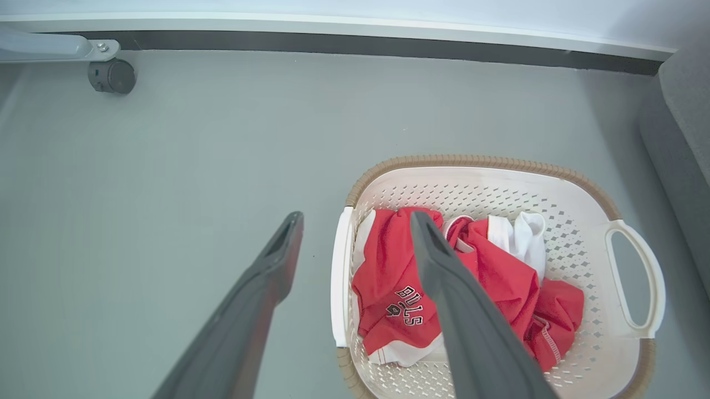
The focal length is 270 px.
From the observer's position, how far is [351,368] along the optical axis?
0.21 meters

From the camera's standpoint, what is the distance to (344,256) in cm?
23.7
